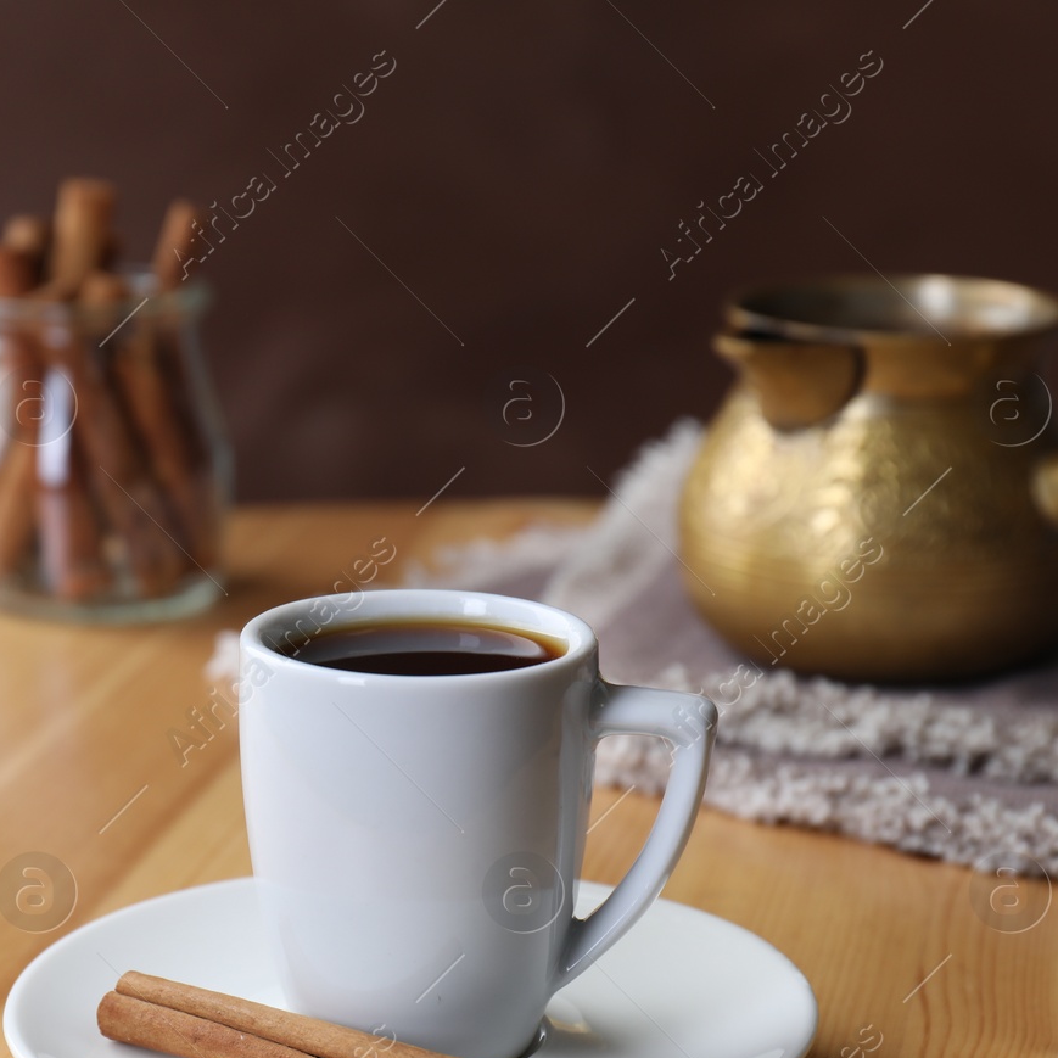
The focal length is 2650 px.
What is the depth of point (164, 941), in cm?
46.1
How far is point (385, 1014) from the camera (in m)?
0.427
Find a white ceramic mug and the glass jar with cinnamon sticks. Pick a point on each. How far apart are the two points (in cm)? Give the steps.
White ceramic mug: at (442, 821), depth ≈ 40.9 cm
Glass jar with cinnamon sticks: at (91, 425), depth ≈ 70.3 cm
Difference in the image plane ≈ 11.4 cm
Depth difference = 70.3 - 40.9 = 29.4 cm
Straight-line distance = √(difference in the image plane² + depth difference²) = √(11.4² + 29.4²) = 31.5 cm
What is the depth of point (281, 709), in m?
0.415
